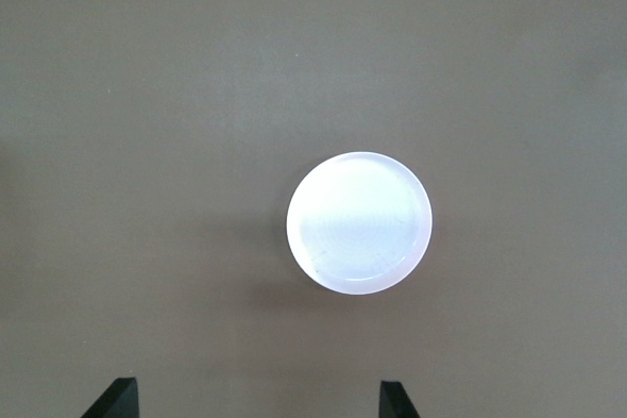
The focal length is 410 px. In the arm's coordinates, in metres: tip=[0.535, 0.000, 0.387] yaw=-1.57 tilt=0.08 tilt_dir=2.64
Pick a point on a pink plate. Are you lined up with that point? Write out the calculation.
Pink plate: pixel (360, 222)
Where the gripper would land: (289, 233)
Offset right in the image ~ 0.091 m
Offset up in the image ~ 0.012 m
Image right, in the arm's axes = (cos(yaw), sin(yaw)) = (cos(-1.57), sin(-1.57)) = (0.001, -1.000)
Image up, in the arm's axes = (-sin(yaw), cos(yaw)) = (1.000, 0.001)
Move = offset right * image right + offset up * image up = 0.091 * (0.001, -1.000) + 0.012 * (1.000, 0.001) = (0.012, -0.091) m
Goal = tip + move = (0.535, 0.000) + (0.012, -0.091) = (0.547, -0.091) m
Length of the move = sqrt(0.012**2 + (-0.091)**2) = 0.092 m
Lined up (within 0.02 m)? 0.092 >= 0.02, so no
